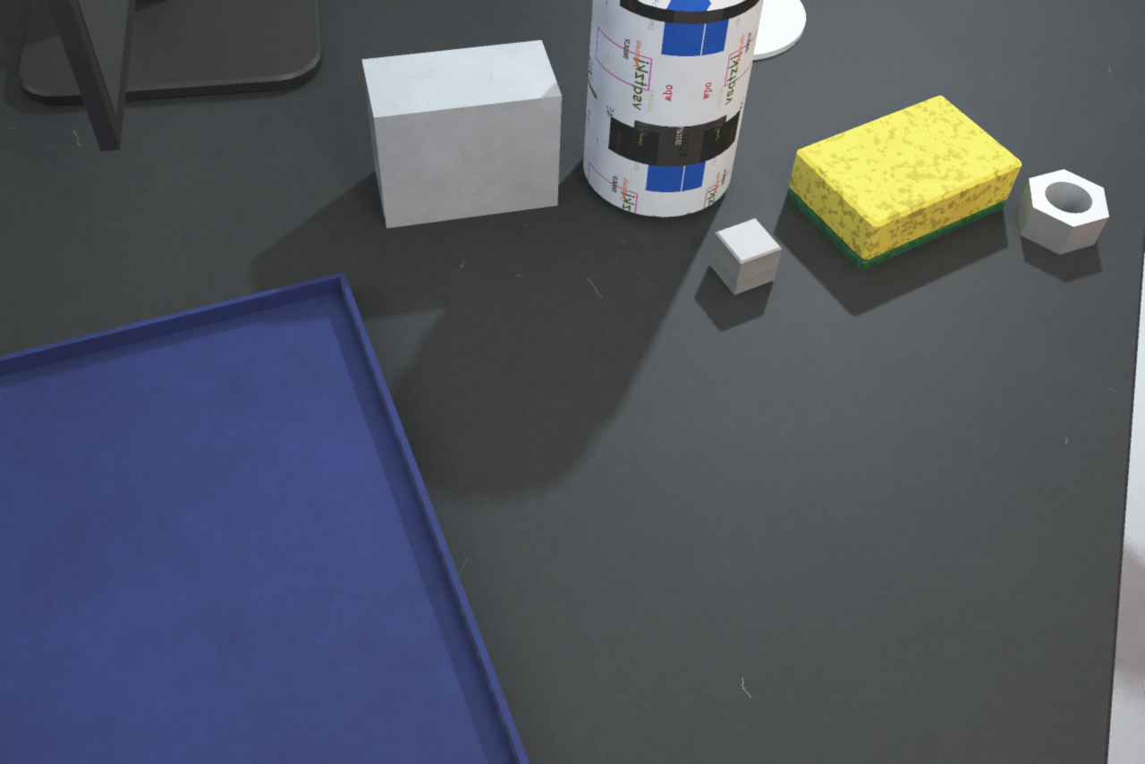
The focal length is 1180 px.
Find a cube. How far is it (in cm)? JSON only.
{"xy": [744, 256], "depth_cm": 57.2}
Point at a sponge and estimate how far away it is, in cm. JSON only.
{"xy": [901, 181], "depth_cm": 59.8}
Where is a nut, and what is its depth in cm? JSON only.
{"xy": [1062, 211], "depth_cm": 60.7}
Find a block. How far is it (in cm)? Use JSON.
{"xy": [464, 131], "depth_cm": 57.3}
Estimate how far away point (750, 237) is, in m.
0.581
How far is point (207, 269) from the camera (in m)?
0.586
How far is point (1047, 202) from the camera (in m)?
0.611
